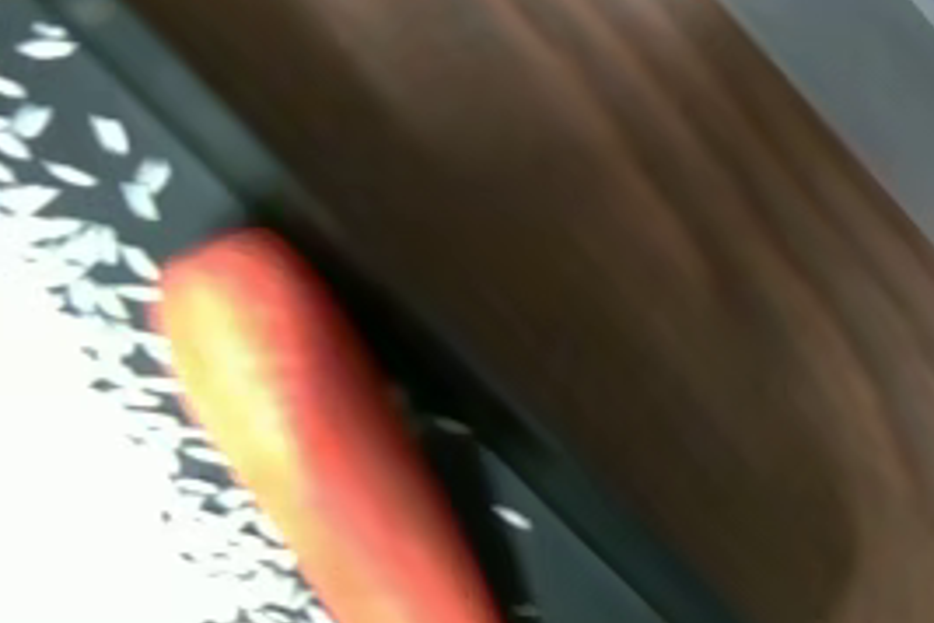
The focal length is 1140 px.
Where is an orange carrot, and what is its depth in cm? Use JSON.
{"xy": [288, 393], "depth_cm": 18.0}
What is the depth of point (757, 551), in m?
0.23
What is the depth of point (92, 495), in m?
0.20
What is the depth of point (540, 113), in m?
0.21
